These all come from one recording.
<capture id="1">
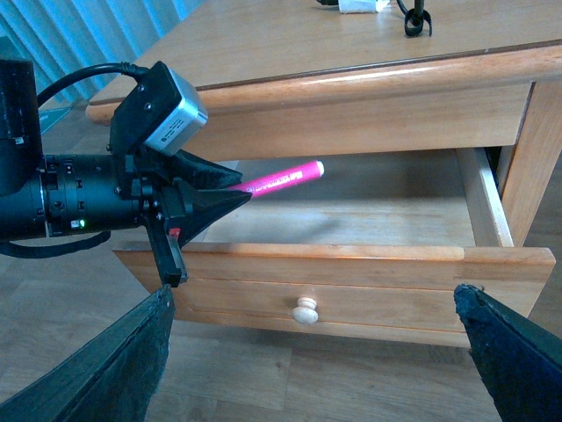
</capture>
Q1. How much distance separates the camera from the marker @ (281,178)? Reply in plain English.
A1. It's about 12.1 inches away.

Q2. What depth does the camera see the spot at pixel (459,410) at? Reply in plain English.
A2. 20.6 inches or so.

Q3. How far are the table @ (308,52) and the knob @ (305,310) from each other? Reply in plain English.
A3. My estimate is 9.5 inches.

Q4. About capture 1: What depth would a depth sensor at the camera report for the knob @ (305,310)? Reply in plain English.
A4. The knob @ (305,310) sits about 12.4 inches away.

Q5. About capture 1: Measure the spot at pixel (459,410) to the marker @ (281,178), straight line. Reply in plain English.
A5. Just about 18.7 inches.

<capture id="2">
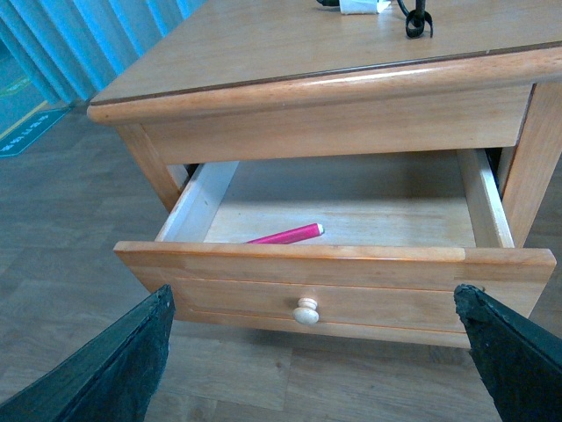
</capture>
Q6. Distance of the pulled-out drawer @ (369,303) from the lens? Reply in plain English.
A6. The pulled-out drawer @ (369,303) sits about 12.3 inches away.

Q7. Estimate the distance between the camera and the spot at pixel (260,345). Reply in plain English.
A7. Depth: 26.6 inches.

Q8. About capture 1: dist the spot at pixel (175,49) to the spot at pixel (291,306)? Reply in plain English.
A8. Best guess: 13.5 inches.

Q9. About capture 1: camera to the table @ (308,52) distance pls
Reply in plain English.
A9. Its depth is about 13.0 inches.

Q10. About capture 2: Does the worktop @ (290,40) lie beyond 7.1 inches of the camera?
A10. Yes.

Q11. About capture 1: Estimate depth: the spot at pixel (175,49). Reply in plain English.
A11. I'd estimate 17.1 inches.

